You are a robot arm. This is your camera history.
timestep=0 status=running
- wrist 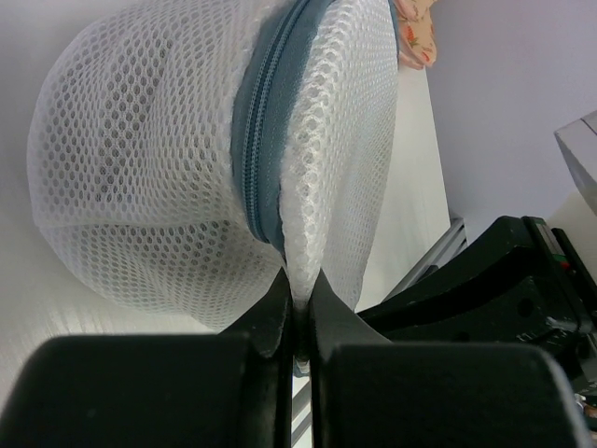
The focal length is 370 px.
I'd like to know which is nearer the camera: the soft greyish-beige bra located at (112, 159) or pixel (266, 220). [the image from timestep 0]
Pixel (266, 220) is closer to the camera.
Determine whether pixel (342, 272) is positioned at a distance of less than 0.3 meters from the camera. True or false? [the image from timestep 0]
true
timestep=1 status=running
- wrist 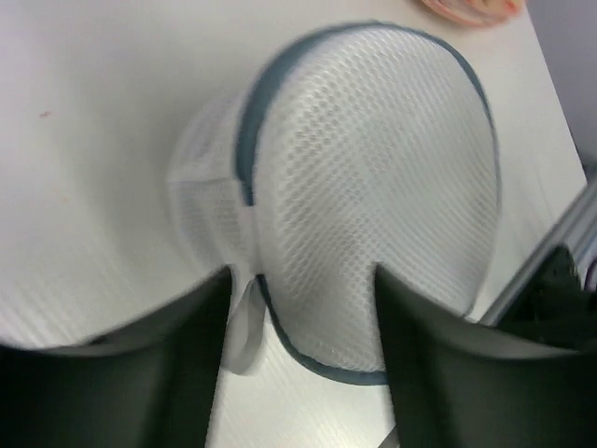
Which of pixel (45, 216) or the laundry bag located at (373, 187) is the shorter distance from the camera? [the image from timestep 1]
The laundry bag located at (373, 187) is in front.
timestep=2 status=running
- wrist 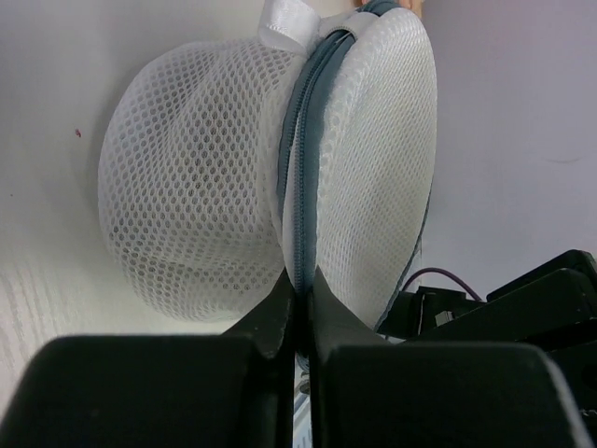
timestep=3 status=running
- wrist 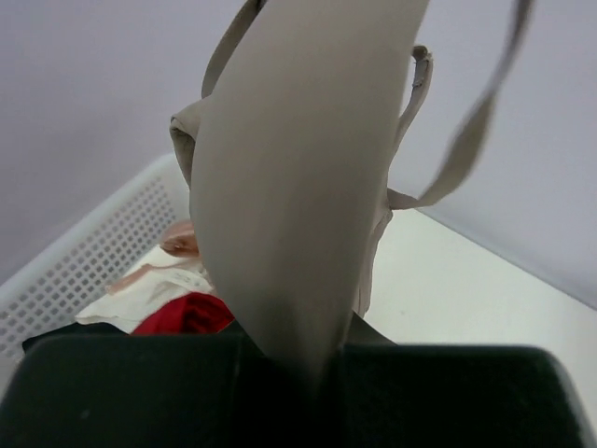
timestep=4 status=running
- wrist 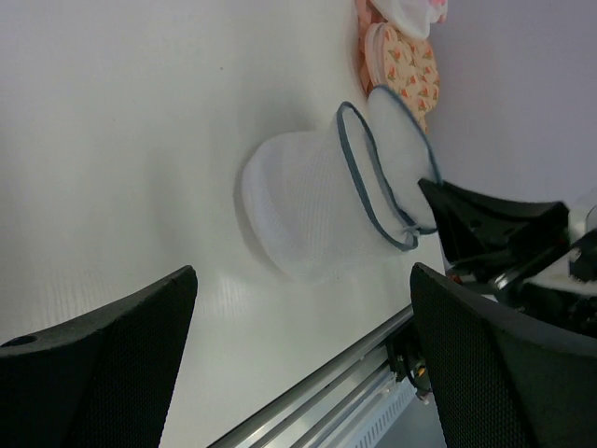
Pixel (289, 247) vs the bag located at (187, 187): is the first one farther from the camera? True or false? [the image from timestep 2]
false
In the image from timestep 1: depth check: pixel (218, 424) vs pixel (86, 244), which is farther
Pixel (218, 424) is deeper.
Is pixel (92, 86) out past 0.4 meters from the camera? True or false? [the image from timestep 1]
false
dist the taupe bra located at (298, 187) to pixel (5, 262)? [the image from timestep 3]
Best guess: 0.421 meters.
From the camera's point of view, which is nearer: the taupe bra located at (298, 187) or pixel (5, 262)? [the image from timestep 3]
Pretty sure it's the taupe bra located at (298, 187).
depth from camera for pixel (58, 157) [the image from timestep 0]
0.138 meters from the camera.
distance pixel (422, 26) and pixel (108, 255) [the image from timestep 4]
approx 0.670 meters
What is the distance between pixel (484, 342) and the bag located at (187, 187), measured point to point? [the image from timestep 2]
My estimate is 0.140 meters.
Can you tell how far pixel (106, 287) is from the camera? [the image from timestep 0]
Its depth is about 0.162 meters.
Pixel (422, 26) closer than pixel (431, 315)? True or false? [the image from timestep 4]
false
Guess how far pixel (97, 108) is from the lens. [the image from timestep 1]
I'd say 0.220 meters.
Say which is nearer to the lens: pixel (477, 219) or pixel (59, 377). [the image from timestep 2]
Looks like pixel (59, 377).
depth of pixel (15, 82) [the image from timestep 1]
I'd say 0.201 meters.
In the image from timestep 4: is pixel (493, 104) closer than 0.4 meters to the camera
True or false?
false
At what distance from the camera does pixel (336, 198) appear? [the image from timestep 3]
0.070 meters.
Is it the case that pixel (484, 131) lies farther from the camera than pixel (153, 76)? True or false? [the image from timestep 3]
true
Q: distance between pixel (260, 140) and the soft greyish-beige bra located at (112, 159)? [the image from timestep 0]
~0.061 meters
